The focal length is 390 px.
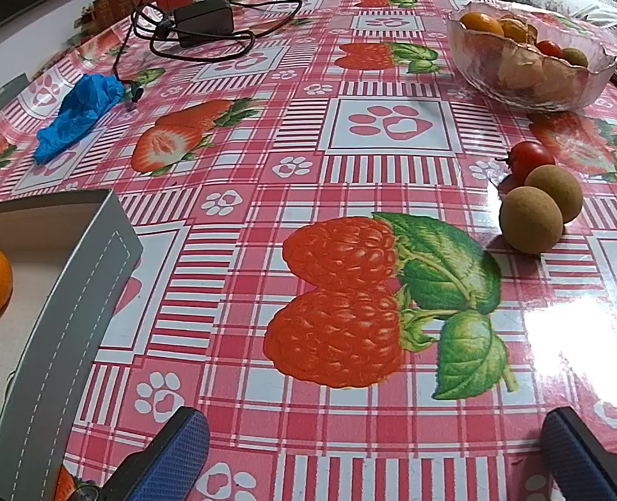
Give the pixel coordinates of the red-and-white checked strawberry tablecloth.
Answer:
(384, 279)

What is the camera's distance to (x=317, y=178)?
0.607 ft

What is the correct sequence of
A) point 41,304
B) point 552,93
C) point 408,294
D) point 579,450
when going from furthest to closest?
point 552,93 → point 41,304 → point 408,294 → point 579,450

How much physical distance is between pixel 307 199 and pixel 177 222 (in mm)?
61

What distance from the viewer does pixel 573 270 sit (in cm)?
13.0

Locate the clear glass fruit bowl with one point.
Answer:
(530, 62)

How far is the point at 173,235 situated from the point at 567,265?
0.551ft

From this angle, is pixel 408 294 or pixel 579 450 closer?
pixel 579 450

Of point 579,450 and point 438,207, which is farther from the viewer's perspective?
point 438,207

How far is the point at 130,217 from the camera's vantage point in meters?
0.19

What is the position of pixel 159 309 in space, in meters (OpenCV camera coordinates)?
(-0.059, 0.021, 0.144)

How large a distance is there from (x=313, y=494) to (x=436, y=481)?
34mm

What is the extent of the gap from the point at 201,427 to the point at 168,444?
0.02 metres

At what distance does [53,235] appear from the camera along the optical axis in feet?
0.54

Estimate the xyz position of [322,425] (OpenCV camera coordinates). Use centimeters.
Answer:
(0.3, 5.0, 10.6)

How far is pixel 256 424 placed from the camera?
10.9 centimetres

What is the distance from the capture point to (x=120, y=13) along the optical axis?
181.1 centimetres

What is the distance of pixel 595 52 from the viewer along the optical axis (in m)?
0.21

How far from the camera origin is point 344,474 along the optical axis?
96 millimetres
